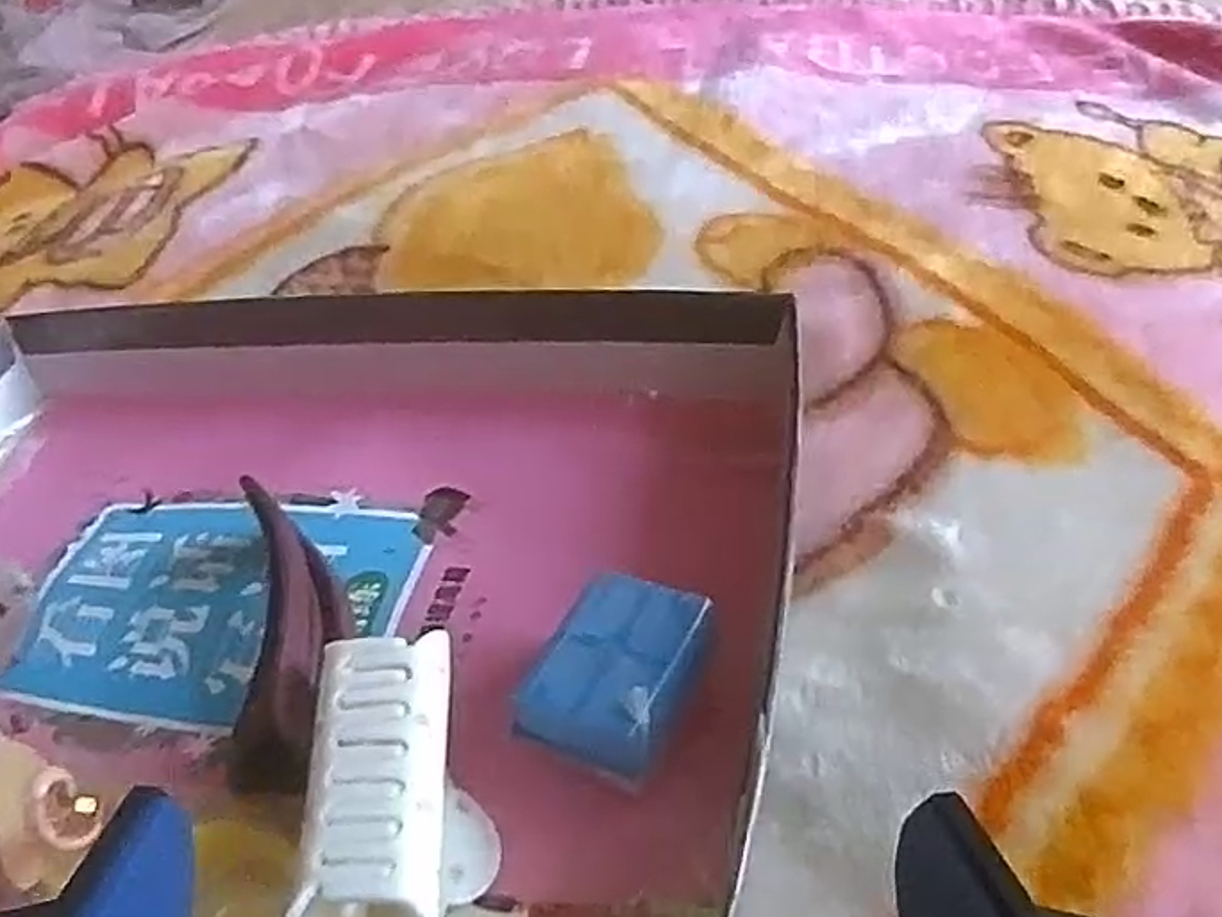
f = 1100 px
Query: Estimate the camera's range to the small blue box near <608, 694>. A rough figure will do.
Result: 23 centimeters
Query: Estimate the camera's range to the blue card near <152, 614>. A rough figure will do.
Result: 30 centimeters
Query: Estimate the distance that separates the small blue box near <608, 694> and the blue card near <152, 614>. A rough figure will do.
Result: 15 centimeters
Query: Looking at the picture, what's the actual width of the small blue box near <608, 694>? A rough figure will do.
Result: 3 centimeters
